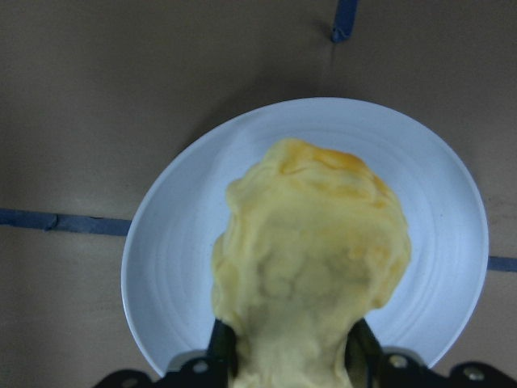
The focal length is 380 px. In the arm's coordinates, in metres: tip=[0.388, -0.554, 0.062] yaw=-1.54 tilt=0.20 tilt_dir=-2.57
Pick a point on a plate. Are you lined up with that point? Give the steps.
Plate: pixel (182, 216)
Going straight down, the gripper lands at: (287, 329)
Error right in the picture ≈ -0.047 m
Error up in the picture ≈ 0.035 m
Picture right, in the arm's axes = (cos(yaw), sin(yaw)) = (cos(-1.54), sin(-1.54)) = (0.031, -1.000)
Picture up, in the arm's axes = (-sin(yaw), cos(yaw)) = (1.000, 0.031)
Move = error right · picture right + error up · picture up = -0.047 · (0.031, -1.000) + 0.035 · (1.000, 0.031) = (0.034, 0.048) m
New position = tip + move = (0.388, -0.554) + (0.034, 0.048) = (0.422, -0.506) m
Length of the move = √(0.034² + 0.048²) = 0.059 m
Lined up (within 0.02 m)? 0.059 ≥ 0.02, so no
